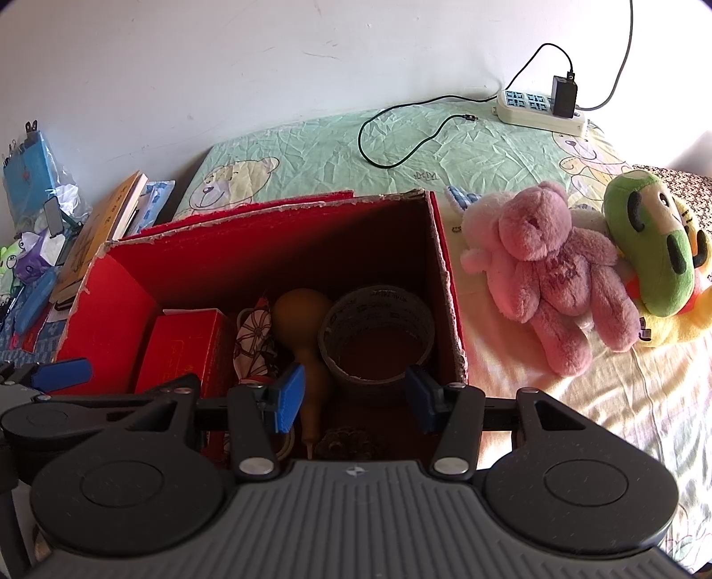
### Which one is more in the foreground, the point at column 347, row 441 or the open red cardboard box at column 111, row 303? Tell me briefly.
The point at column 347, row 441 is nearer the lens.

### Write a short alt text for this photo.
Robot gripper over an open red box beside plush toys

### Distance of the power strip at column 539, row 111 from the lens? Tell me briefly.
It's 0.442 metres away.

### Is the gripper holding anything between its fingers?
No, it doesn't appear to be holding anything

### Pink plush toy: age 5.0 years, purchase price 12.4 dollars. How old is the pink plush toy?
5.0 years

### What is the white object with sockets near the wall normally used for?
Powering several electrical devices

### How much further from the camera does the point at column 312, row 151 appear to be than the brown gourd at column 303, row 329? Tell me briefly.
0.245 metres.

